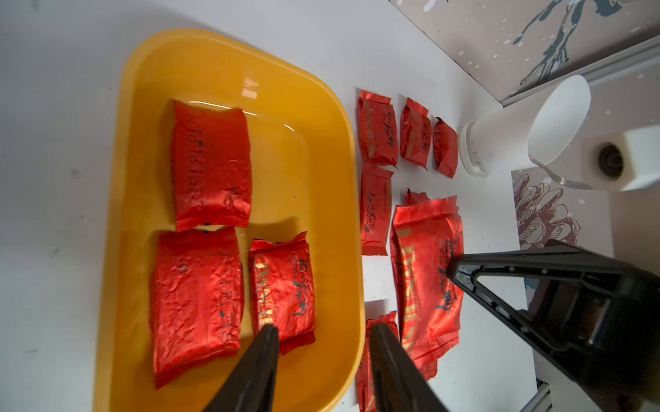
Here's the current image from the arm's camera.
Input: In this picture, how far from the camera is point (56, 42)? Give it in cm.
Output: 15.6 cm
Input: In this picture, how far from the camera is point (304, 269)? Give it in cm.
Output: 20.9 cm
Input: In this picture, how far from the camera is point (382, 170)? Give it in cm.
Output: 30.7 cm
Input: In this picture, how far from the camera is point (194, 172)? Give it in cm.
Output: 17.0 cm
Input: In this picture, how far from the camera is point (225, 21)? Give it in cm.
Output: 22.8 cm
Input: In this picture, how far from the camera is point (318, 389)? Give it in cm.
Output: 16.8 cm
